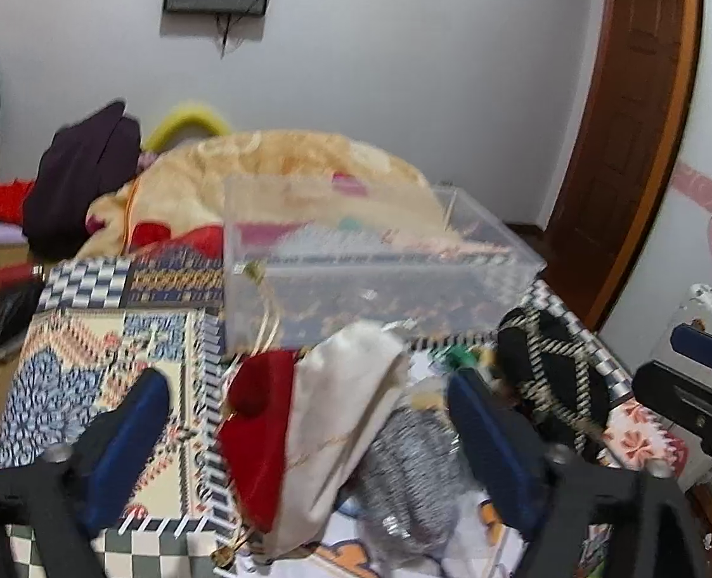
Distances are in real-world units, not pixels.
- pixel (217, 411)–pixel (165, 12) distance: 62 in
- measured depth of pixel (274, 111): 59 in
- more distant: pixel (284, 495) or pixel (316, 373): Pixel (316, 373)
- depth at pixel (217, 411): 9 in
